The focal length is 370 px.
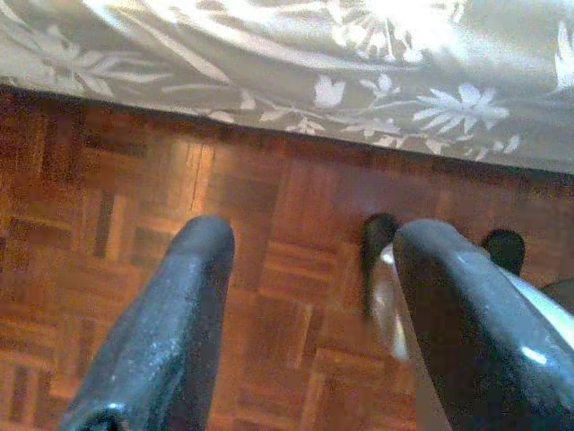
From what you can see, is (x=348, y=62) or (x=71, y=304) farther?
(x=71, y=304)

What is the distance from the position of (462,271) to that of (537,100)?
0.921 ft

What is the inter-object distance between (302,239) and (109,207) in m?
0.37

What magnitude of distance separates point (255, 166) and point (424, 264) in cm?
57.8

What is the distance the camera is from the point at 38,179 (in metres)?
0.69

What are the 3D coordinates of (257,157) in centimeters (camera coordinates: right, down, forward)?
(-5.5, -10.4, 64.6)

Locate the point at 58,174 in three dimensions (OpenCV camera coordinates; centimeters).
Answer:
(-44.1, -7.9, 68.3)

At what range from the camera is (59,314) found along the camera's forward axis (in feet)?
2.34

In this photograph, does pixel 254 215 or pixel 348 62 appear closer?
pixel 348 62

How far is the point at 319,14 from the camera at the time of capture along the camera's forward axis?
24.4 cm

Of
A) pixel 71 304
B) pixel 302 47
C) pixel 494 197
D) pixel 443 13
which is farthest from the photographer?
pixel 71 304

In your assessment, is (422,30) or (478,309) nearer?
(478,309)

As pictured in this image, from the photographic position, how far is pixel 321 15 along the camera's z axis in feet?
0.80

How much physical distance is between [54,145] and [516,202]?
0.86 metres

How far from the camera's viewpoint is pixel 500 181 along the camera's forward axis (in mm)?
617

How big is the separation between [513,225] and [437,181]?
158mm

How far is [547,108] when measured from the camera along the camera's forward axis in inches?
11.20

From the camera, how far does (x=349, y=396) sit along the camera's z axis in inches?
26.86

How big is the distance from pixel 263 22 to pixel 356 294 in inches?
20.24

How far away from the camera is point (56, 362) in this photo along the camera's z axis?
2.383 feet

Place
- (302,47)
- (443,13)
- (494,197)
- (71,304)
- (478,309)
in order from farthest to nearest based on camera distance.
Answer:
(71,304) > (494,197) > (302,47) > (443,13) > (478,309)

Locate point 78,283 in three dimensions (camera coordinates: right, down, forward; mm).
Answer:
(-415, 134, 702)

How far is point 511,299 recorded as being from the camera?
0.06 m
